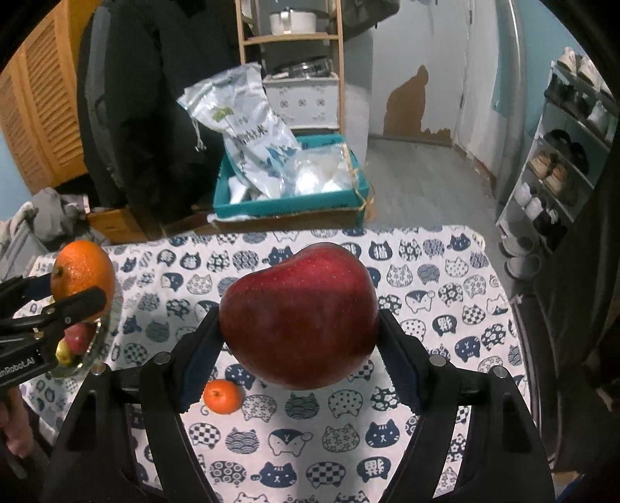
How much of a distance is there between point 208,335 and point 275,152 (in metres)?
0.530

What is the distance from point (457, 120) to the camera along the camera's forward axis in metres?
1.263

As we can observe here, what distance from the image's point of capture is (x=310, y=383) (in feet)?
0.280

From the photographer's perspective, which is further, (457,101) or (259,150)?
(457,101)

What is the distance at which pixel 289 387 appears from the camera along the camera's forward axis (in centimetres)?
8.8

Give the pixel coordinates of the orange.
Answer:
(80, 273)

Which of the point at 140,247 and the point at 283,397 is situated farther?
the point at 140,247

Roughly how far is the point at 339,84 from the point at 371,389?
2.349 feet

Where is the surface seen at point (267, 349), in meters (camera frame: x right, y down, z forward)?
(-0.012, 0.037, 0.083)

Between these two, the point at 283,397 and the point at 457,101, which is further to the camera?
the point at 457,101

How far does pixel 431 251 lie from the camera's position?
13.79 inches

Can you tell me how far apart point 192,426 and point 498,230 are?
1346 mm

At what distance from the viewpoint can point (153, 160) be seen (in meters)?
0.532

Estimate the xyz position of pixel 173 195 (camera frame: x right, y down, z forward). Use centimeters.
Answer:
(-40.4, -17.5, 67.4)

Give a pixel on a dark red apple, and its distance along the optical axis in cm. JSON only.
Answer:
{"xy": [298, 317], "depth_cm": 8.2}

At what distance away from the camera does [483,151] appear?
1154mm

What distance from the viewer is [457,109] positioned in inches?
47.16

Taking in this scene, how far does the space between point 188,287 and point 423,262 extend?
373 mm

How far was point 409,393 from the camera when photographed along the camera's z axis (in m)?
0.065
